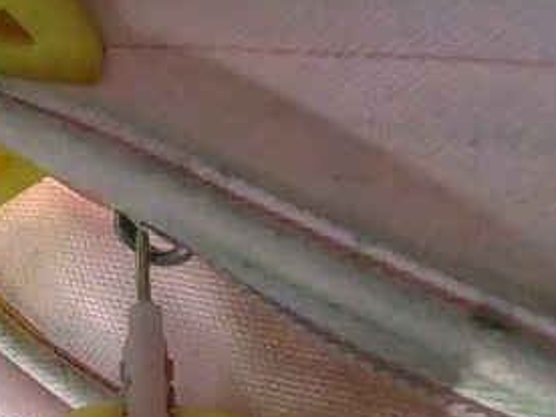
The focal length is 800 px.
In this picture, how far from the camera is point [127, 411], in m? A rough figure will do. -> It's roughly 0.08 m from the lens.
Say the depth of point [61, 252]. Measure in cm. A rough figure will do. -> 11 cm from the camera.
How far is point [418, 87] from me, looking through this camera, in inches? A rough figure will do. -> Its depth is about 4 in.
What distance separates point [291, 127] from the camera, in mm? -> Maybe 93 mm.
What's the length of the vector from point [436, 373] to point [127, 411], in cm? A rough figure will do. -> ~3 cm
